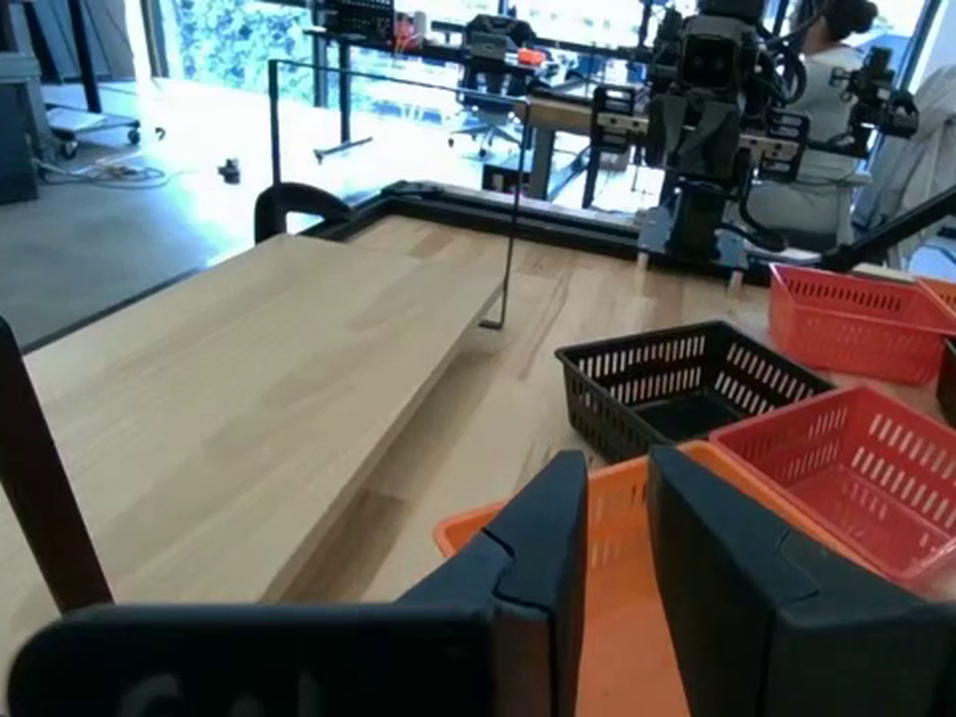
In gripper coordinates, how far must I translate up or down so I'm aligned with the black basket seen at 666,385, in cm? down by 13
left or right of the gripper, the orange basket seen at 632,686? right
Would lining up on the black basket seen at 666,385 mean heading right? yes
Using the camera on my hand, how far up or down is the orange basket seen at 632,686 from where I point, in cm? down by 17
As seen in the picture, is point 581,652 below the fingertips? yes
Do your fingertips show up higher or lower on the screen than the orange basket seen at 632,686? higher
